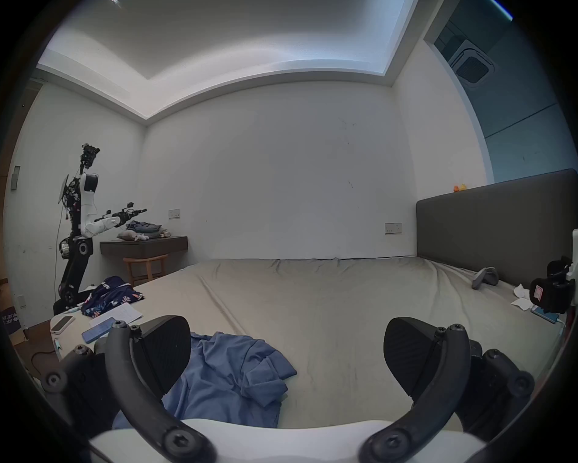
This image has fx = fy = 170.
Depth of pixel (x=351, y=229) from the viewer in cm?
Its depth is about 143 cm.
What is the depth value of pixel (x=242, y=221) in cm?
That's 153 cm.
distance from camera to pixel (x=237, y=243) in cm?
Roughly 155 cm.
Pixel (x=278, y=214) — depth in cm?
Maybe 150 cm.
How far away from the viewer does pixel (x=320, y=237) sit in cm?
I'd estimate 147 cm.
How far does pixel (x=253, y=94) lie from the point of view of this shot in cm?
Roughly 147 cm.
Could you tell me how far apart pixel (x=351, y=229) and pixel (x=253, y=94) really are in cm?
The distance is about 172 cm.
